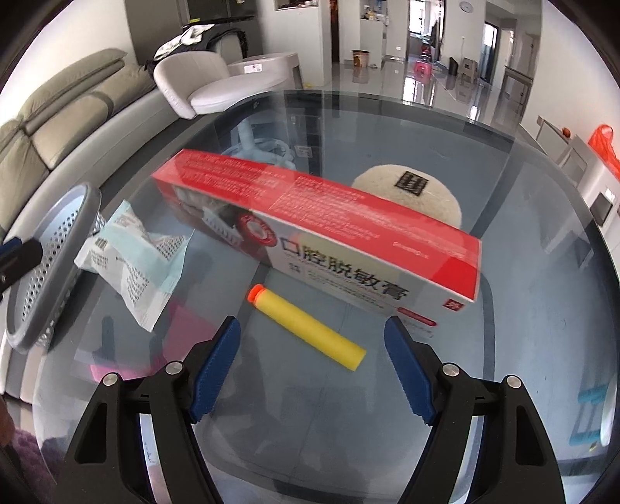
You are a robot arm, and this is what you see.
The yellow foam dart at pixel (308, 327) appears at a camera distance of 4.5 inches.
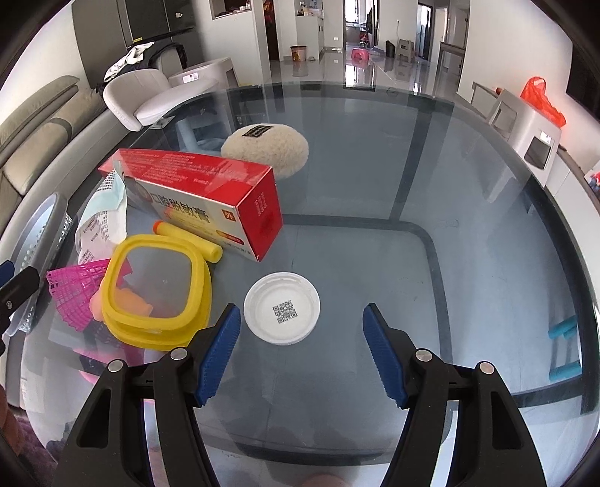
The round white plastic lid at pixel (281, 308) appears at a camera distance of 5.0 inches.
